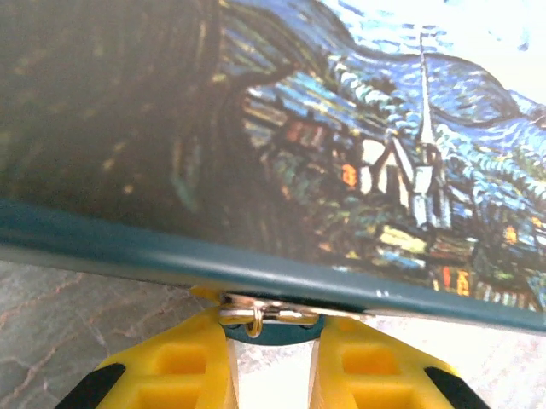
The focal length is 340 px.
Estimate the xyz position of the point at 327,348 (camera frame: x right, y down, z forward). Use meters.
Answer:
(0.012, 0.030, 0.070)

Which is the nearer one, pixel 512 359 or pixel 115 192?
pixel 115 192

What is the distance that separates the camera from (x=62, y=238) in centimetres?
3.1

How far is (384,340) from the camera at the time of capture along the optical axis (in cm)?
7.3

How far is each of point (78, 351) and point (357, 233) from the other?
0.295 ft

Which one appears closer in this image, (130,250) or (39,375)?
(130,250)

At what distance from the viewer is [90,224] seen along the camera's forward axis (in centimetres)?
3.2

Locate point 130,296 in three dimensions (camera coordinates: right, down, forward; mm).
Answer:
(-43, 28, 103)

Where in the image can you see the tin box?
[341,170]

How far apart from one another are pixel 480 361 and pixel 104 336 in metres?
0.182

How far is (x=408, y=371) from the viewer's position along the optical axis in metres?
0.062

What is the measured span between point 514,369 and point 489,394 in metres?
0.027

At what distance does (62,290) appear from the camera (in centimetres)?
9.5

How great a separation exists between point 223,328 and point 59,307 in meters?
0.050

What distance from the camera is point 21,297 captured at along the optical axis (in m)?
0.090

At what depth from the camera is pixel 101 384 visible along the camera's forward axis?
5.8cm

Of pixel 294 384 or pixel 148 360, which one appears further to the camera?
pixel 294 384

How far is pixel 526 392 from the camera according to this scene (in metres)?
0.187
